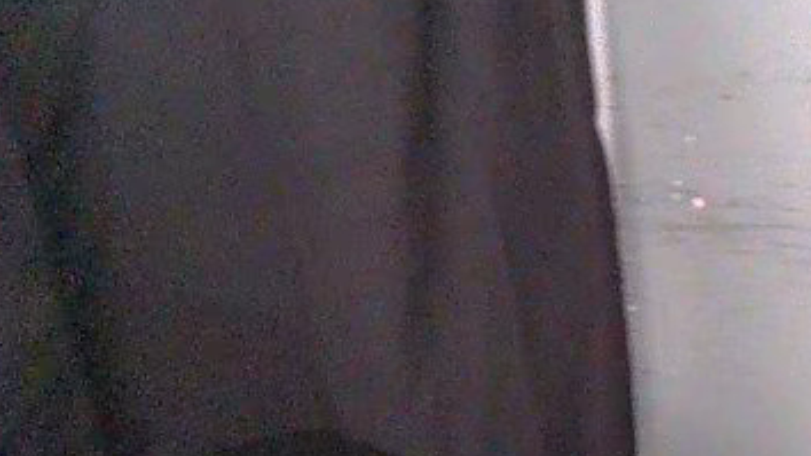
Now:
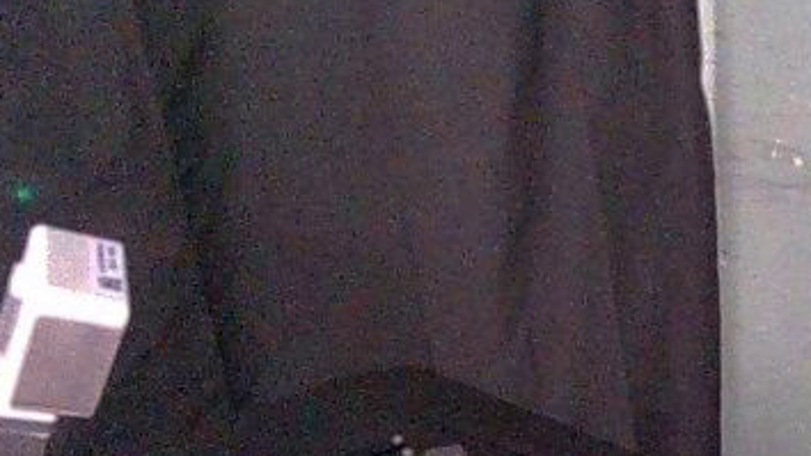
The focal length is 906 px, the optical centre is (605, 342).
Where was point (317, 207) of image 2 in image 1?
[201, 267]
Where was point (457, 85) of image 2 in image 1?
[346, 137]
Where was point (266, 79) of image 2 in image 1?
[140, 135]
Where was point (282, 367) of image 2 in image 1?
[170, 437]
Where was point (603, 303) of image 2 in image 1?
[511, 353]
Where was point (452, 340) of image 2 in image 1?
[354, 399]
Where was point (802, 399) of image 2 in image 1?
[718, 442]
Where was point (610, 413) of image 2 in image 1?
out of view
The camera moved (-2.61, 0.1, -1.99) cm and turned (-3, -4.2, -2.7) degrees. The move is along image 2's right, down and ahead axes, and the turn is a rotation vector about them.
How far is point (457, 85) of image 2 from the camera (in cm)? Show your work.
Same point in image 1: (346, 137)
Lens distortion: small
Corrected for the turn = (346, 137) rotated by (3, 4.2, 2.7) degrees = (424, 80)
Parallax in x = 424 − 457 = -33 px
Pixels from centre = 424 − 605 = -181 px
Depth = (focal length × move right − pixels from centre × move ahead) / parallax = (906 × (-2.61) − (-181) × (-1.99)) / (-33) = (-2364.66 − 360.19) / (-33) = -2724.85 / (-33) = 82.6 cm
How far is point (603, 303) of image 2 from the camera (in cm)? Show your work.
Same point in image 1: (511, 353)
Lens distortion: small
Corrected for the turn = (511, 353) rotated by (3, 4.2, 2.7) degrees = (578, 303)
Parallax in x = 578 − 603 = -25 px
Pixels from centre = 578 − 605 = -27 px
Depth = (focal length × move right − pixels from centre × move ahead) / parallax = (906 × (-2.61) − (-27) × (-1.99)) / (-25) = (-2364.66 − 53.73) / (-25) = -2418.39 / (-25) = 96.7 cm
